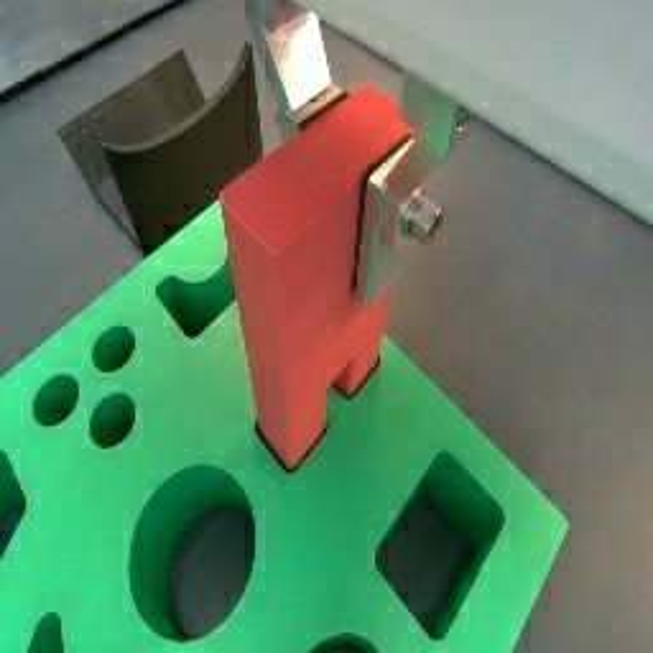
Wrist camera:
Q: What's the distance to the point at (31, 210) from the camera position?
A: Around 32 cm.
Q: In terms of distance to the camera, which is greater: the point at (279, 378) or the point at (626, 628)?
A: Probably the point at (626, 628).
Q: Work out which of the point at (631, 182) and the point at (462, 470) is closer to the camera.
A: It's the point at (631, 182).
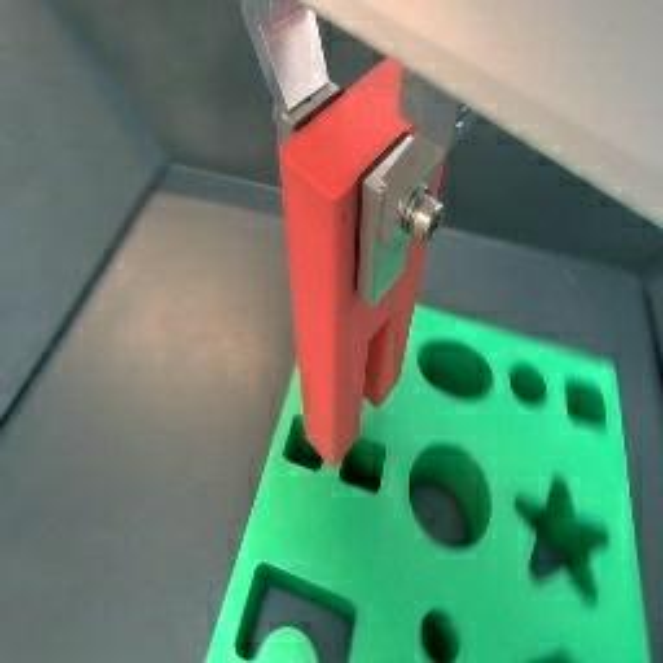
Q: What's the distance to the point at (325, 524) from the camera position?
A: Around 25 cm.
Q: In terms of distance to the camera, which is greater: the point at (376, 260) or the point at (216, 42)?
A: Probably the point at (216, 42).
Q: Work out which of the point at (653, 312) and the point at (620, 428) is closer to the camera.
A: It's the point at (620, 428).
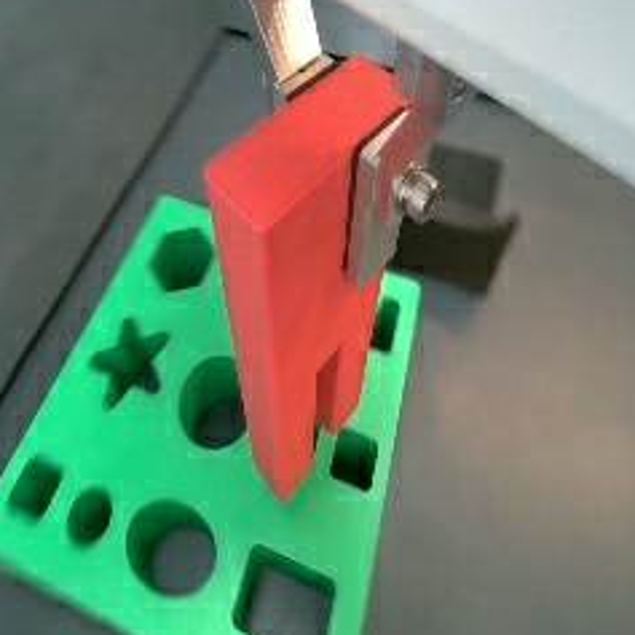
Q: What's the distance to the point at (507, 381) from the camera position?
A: Around 35 cm.
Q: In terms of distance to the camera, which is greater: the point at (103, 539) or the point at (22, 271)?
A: Probably the point at (22, 271).
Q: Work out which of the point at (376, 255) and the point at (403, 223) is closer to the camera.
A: It's the point at (376, 255).
